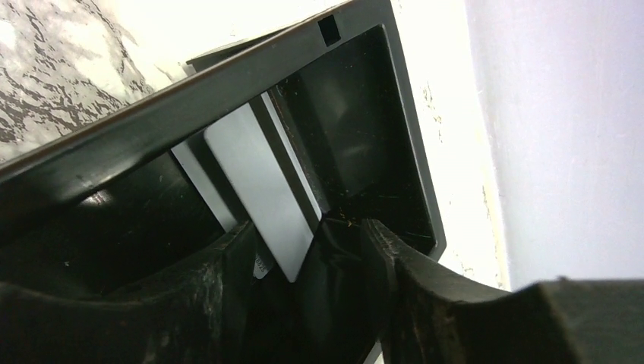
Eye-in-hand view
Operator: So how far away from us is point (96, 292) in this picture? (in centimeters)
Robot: 12.0 cm
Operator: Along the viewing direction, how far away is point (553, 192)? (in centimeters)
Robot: 41.6 cm
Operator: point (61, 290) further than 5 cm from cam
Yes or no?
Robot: yes
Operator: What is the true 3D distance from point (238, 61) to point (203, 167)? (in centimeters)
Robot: 8.0 cm
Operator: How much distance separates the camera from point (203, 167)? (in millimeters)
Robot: 143 mm
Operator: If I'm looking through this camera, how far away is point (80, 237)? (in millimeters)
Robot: 114 mm
